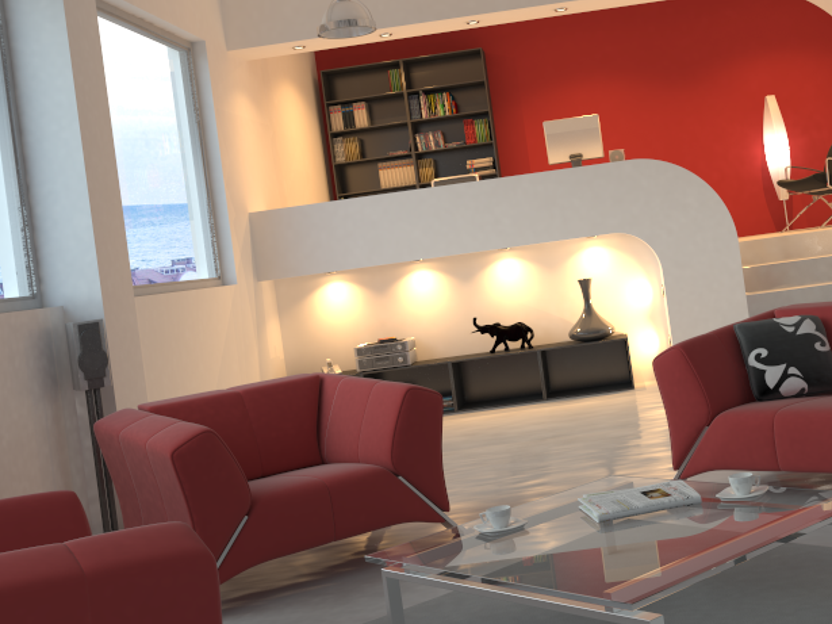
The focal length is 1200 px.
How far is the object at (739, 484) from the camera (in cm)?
382.0
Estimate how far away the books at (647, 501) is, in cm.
390.2
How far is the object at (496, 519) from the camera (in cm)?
381.7
